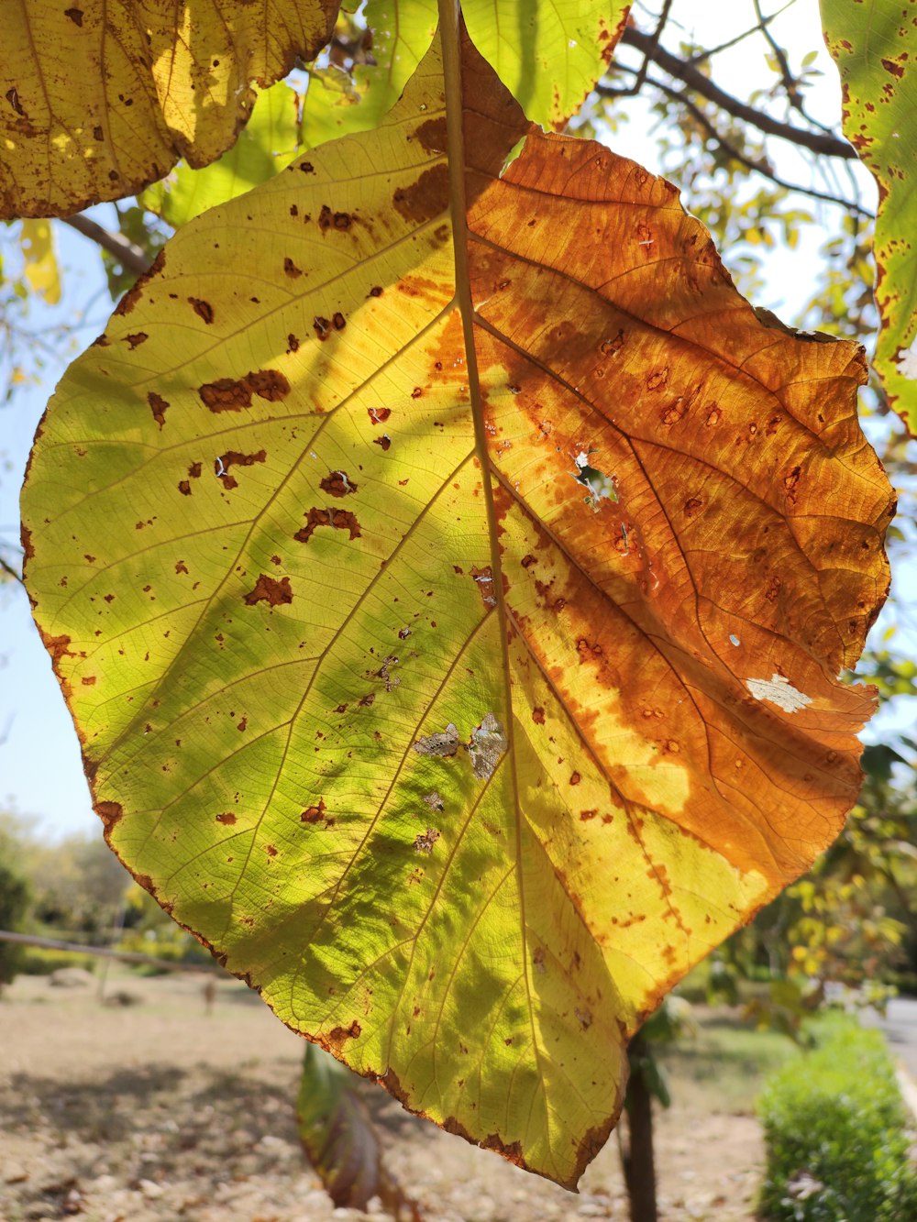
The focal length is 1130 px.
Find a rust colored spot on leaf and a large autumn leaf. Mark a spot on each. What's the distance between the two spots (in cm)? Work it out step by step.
Rust colored spot on leaf: at (245, 390), depth ≈ 20.2 cm
Large autumn leaf: at (461, 605), depth ≈ 21.4 cm
Difference across the image ≈ 5.4 cm
Depth difference = 21.4 - 20.2 = 1.2 cm
Distance = sqrt(difference across the image^2 + depth difference^2) = sqrt(5.4^2 + 1.2^2) = 5.5 cm
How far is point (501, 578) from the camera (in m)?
0.215
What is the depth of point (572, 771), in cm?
22.0
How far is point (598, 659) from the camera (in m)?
0.219
